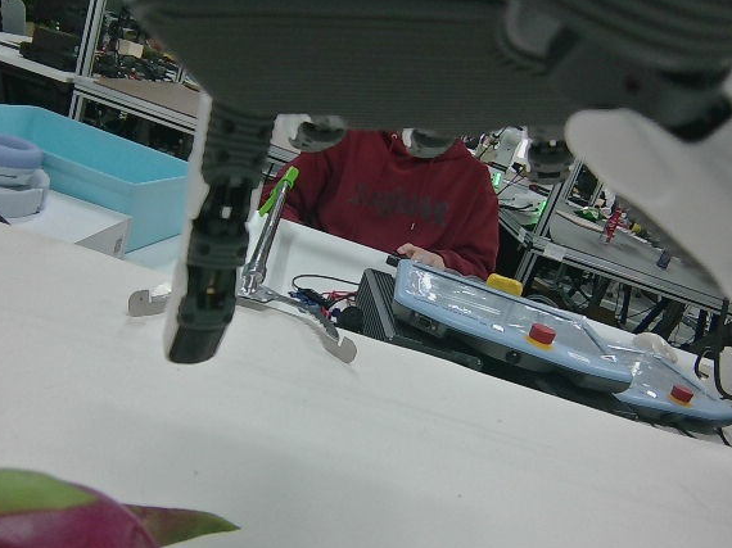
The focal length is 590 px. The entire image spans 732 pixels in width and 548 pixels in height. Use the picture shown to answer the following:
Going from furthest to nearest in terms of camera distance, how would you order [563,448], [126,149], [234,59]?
1. [126,149]
2. [563,448]
3. [234,59]

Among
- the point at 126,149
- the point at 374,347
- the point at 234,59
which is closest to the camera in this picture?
the point at 234,59

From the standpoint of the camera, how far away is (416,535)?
33.5 cm

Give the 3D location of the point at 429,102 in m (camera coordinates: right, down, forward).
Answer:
(0.010, -0.027, 0.093)

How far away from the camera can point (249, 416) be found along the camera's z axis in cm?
39.1

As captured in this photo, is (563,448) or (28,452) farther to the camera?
(563,448)

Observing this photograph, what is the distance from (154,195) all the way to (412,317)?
1.227 feet

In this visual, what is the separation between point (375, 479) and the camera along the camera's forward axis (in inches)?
14.59

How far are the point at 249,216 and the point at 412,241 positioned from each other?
1.357 metres

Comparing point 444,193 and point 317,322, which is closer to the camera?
point 317,322

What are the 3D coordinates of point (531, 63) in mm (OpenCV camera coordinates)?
(23, -29, 81)

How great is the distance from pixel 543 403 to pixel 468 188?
100.9 centimetres

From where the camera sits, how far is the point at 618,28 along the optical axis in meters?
0.068

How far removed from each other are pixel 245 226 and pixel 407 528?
263 mm

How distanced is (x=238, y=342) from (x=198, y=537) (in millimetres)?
210

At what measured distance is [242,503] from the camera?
31.4 centimetres

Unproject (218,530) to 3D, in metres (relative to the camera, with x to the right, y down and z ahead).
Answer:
(-0.072, 0.126, 0.291)

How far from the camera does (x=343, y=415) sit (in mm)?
430

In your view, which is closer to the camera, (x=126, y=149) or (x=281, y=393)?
(x=281, y=393)

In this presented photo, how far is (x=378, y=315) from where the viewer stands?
2.295 ft

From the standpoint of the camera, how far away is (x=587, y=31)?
0.070m

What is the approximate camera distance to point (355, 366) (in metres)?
0.510

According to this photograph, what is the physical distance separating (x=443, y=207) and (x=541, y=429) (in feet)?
3.364
